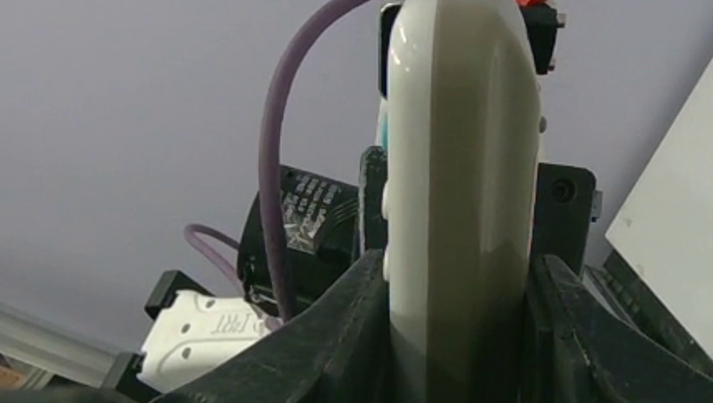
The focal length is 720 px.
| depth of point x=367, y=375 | 11cm |
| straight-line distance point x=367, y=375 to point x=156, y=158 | 62cm |
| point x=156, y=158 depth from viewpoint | 70cm |
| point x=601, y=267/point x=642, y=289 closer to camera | point x=642, y=289 |
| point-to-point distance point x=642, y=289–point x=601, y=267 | 10cm |
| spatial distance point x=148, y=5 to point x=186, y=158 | 14cm |
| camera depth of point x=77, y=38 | 67cm |
